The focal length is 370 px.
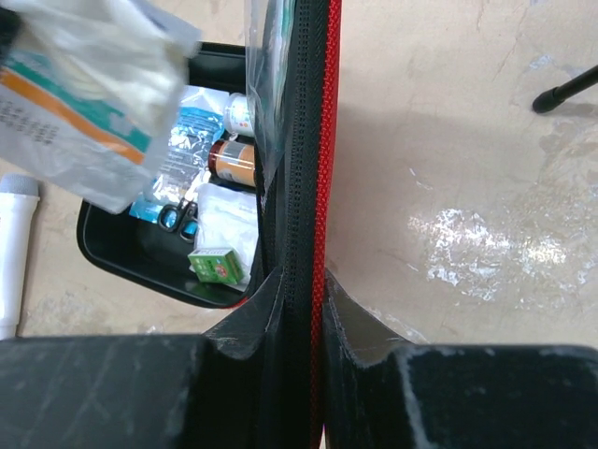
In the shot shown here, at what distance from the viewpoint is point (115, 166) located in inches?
6.62

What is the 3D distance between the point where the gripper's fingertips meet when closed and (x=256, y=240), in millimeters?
232

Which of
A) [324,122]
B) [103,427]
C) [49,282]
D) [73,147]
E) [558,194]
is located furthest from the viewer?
[49,282]

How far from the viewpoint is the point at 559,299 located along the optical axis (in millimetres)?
329

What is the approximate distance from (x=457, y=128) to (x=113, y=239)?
0.399 metres

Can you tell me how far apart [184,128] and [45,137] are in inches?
11.93

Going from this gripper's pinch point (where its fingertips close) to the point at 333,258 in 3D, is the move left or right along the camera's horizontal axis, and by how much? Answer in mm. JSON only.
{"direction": "right", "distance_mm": 30}

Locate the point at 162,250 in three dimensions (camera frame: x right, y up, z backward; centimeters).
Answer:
(-17.8, -2.4, -45.2)

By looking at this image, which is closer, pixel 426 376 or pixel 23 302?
pixel 426 376

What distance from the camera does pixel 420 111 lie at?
387 mm

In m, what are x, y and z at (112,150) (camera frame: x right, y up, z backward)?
(-0.087, 0.036, -0.164)

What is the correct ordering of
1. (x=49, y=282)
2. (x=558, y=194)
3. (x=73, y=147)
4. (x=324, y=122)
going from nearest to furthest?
(x=324, y=122)
(x=73, y=147)
(x=558, y=194)
(x=49, y=282)

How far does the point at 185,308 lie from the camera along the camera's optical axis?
44.4 centimetres

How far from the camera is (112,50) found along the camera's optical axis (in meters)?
0.121

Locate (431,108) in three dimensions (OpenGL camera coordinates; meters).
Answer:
(0.131, 0.128, -0.384)

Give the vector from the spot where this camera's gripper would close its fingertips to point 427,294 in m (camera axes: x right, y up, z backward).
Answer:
(0.121, -0.045, -0.214)

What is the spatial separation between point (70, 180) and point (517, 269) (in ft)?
1.174

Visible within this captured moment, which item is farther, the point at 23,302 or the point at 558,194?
the point at 23,302

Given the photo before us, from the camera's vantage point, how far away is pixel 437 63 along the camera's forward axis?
38.7cm

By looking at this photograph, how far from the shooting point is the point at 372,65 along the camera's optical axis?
40.9cm

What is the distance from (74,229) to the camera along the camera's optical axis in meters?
0.513

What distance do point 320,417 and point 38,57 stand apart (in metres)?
0.162

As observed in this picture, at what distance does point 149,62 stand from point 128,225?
1.223 ft

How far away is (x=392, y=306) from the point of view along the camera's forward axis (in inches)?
14.66

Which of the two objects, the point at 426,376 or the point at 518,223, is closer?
the point at 426,376

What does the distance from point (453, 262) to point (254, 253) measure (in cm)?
19.7

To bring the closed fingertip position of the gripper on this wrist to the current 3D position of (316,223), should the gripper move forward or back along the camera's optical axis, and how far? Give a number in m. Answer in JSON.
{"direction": "back", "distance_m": 0.045}
